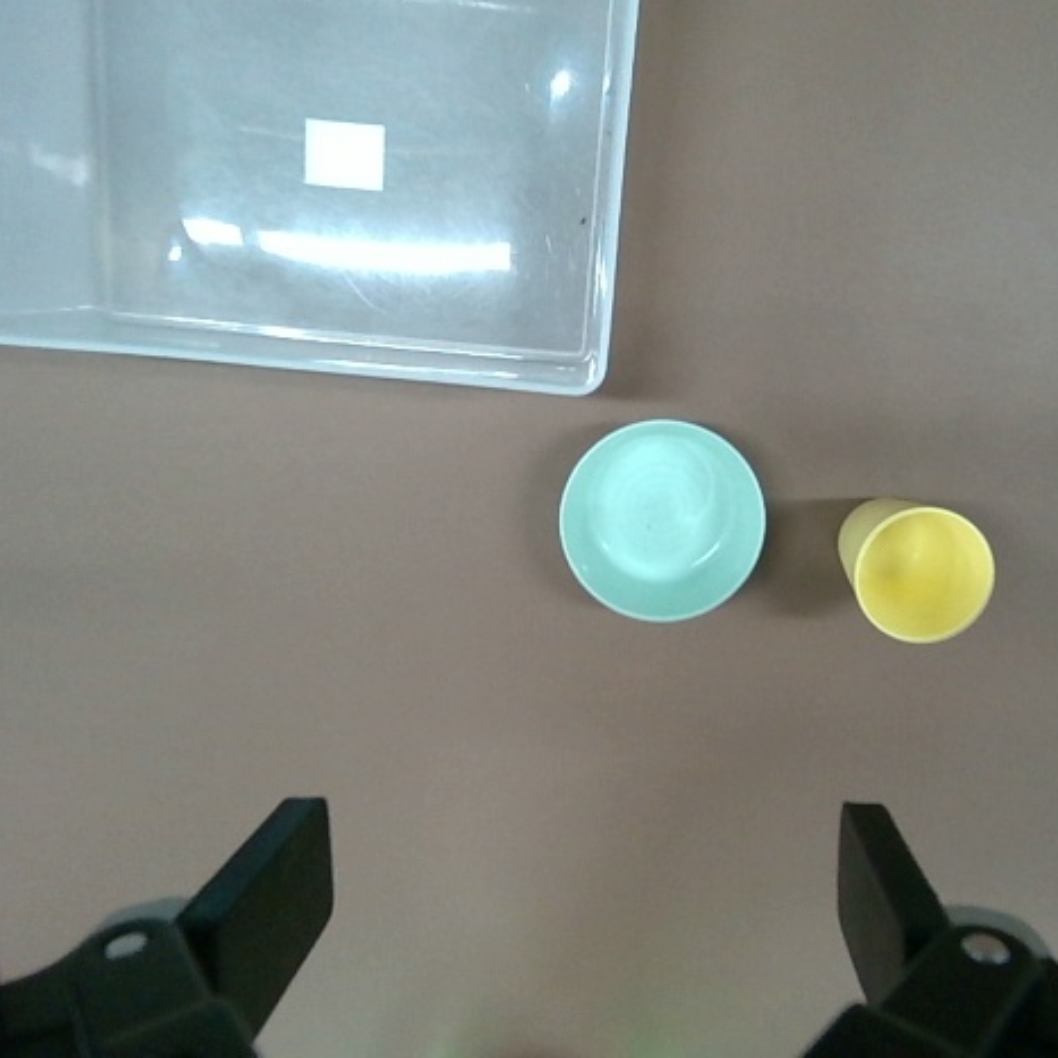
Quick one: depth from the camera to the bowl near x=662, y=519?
0.553 meters

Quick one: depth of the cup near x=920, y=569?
0.542 meters

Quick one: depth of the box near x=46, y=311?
0.484 meters

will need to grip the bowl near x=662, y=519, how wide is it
0.124 meters

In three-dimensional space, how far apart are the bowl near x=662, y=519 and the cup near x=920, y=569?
0.163 meters

